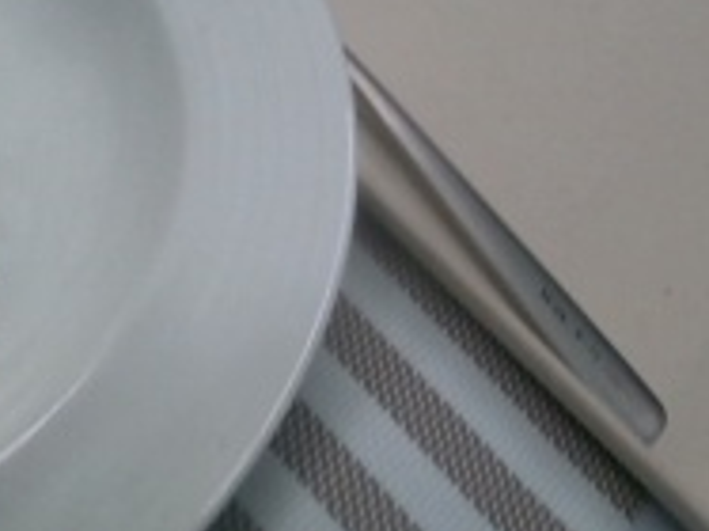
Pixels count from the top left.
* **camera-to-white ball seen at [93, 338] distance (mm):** Not visible
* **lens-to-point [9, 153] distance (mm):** 160
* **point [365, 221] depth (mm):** 183
